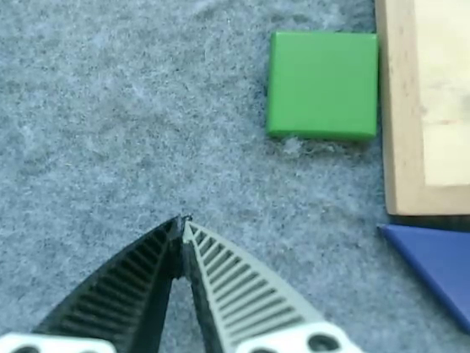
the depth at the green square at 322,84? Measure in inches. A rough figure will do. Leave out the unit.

5

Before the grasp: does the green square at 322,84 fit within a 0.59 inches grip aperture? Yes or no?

No

